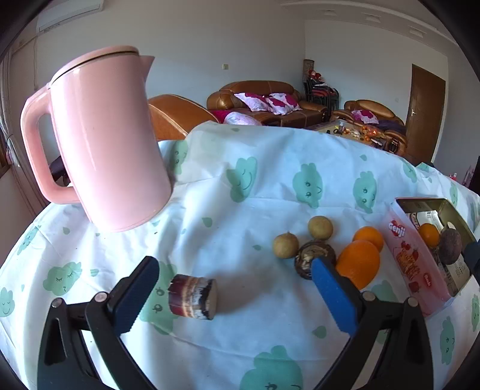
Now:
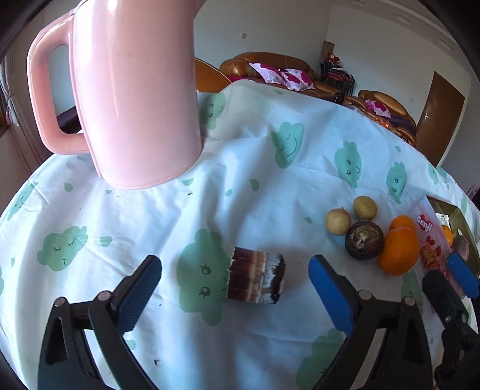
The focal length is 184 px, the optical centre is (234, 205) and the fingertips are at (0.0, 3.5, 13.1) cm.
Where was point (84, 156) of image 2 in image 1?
[77, 205]
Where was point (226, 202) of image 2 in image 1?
[181, 239]
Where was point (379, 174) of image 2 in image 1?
[343, 188]
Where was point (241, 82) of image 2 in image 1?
[201, 126]
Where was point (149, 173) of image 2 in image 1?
[127, 218]
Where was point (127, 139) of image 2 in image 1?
[105, 193]
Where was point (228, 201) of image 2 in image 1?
[182, 238]
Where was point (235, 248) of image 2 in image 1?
[176, 275]
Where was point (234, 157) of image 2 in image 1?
[192, 199]
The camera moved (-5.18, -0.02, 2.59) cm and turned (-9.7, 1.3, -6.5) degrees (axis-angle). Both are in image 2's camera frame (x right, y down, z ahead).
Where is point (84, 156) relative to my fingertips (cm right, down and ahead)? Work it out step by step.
Match in image 1: (77, 205)
Lens distortion: too large to triangulate
Depth ≈ 17.5 cm
Right of the camera ≈ -19.7 cm
Down from the camera ≈ -6.4 cm
Offset = (right, down, depth) - fingertips = (-19.7, -6.4, 17.5) - (0.0, 3.5, 13.1) = (-19.7, -9.9, 4.4) cm
Would the fingertips close on that exact spot? no
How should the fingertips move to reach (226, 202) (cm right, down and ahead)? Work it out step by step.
Match in image 1: (181, 239)
Lens distortion: small
Without the rotation = (181, 239) rotated by (9.7, -1.3, 6.5) degrees = (175, 201)
Disparity in x = 175 - 226 = -51 px
Pixels from centre = 175 - 234 = -59 px
Depth = (focal length · move right - pixels from centre · move ahead) / disparity = (184 · (-5.18) - (-59) · 2.59) / (-51) = (-953.12 - (-152.81)) / (-51) = -800.31 / (-51) = 15.7 cm
Right of the camera = (x - centre x) · depth / focal length = (226 - 234) · 15.7 / 184 = -0.7 cm
Down from the camera = (y - centre y) · depth / focal length = (202 - 205) · 15.7 / 184 = -0.3 cm
Offset = (right, down, depth) - fingertips = (-0.7, -0.3, 15.7) - (0.0, 3.5, 13.1) = (-0.7, -3.8, 2.6) cm
Would the fingertips close on that exact spot? no
